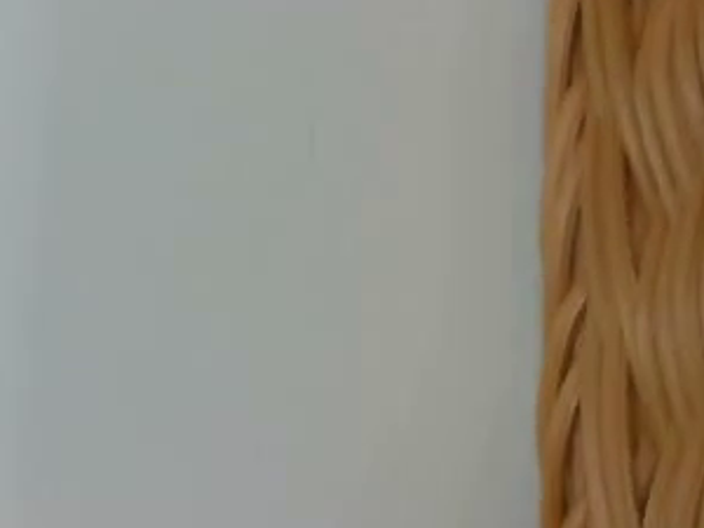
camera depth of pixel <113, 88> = 17.4 centimeters
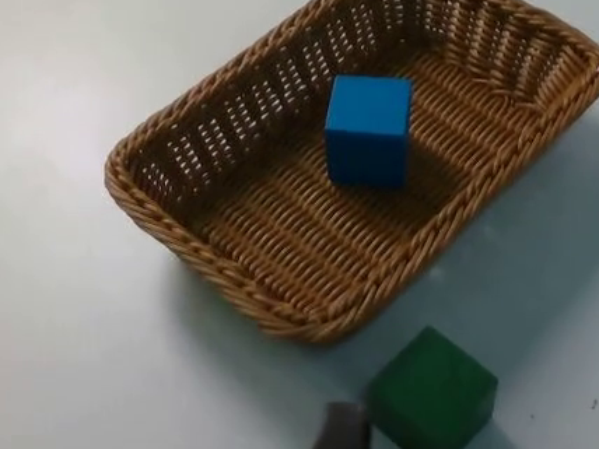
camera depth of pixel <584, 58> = 55.9 centimeters
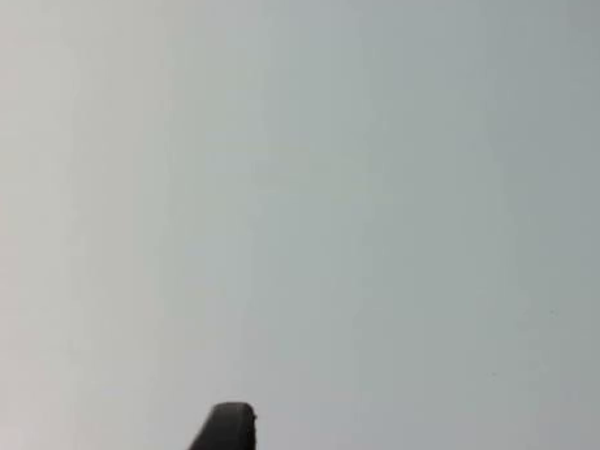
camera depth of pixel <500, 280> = 50.3 centimeters
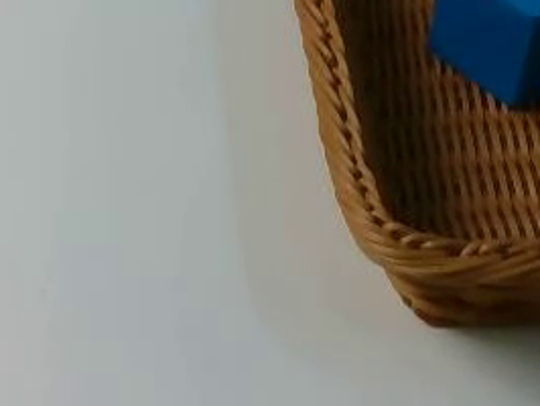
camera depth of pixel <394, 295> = 49.4 centimeters
